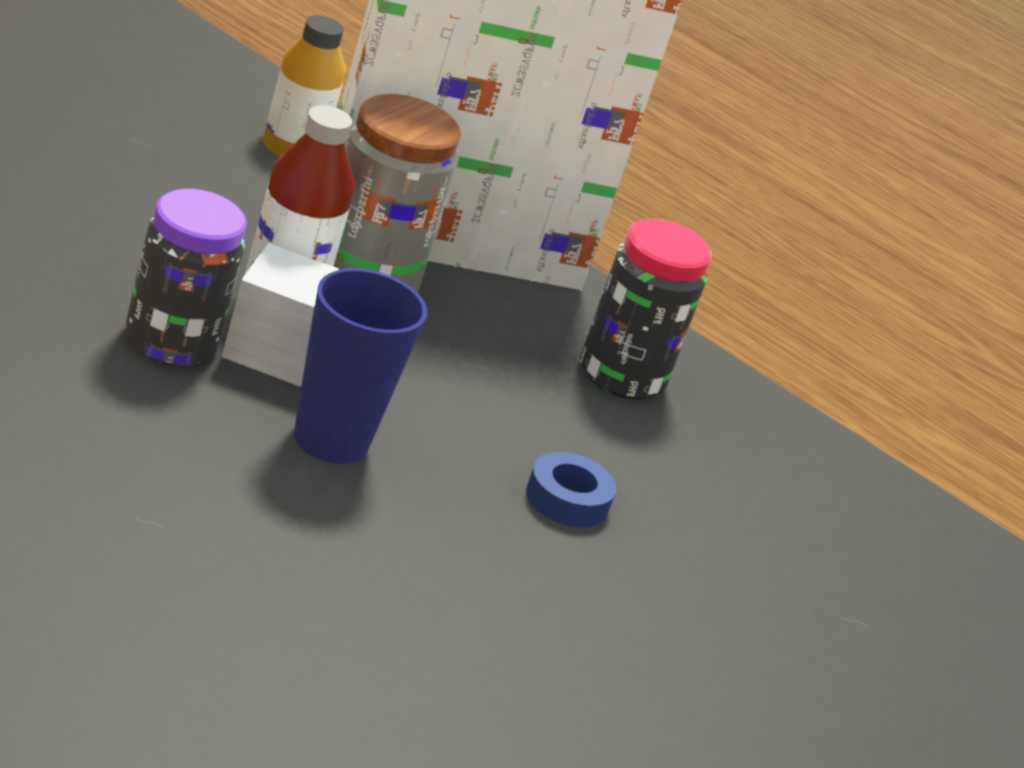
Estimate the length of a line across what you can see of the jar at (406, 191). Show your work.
True size ≈ 6.8 cm
Edge pixels: (353, 176), (444, 203)
Size in pixels = √((444 - 353)² + (203 - 176)²) = 95 px
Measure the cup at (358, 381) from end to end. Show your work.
True size ≈ 12.8 cm
Edge pixels: (345, 463), (376, 271)
Size in pixels = √((376 - 345)² + (463 - 271)²) = 194 px
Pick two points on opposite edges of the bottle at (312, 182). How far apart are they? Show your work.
True size ≈ 10.3 cm
Edge pixels: (294, 252), (332, 107)
Size in pixels = √((332 - 294)² + (252 - 107)²) = 150 px
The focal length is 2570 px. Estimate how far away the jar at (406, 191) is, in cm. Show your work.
Distance = focal length · true size / size in pixels = 2570 · 6.8 / 95 = 184.0 cm
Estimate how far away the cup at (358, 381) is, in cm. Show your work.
Distance = focal length · true size / size in pixels = 2570 · 12.8 / 194 = 169.6 cm
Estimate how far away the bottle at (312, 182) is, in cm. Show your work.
Distance = focal length · true size / size in pixels = 2570 · 10.3 / 150 = 176.5 cm
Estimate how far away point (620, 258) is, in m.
1.816
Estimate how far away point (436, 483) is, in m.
1.703
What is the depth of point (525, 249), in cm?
194.1
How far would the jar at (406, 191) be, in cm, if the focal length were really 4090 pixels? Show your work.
Distance = focal length · true size / size in pixels = 4090 · 6.8 / 95 = 292.8 cm
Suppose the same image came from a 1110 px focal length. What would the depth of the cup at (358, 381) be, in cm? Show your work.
Distance = focal length · true size / size in pixels = 1110 · 12.8 / 194 = 73.2 cm
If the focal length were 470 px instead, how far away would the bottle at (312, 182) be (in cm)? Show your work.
Distance = focal length · true size / size in pixels = 470 · 10.3 / 150 = 32.3 cm
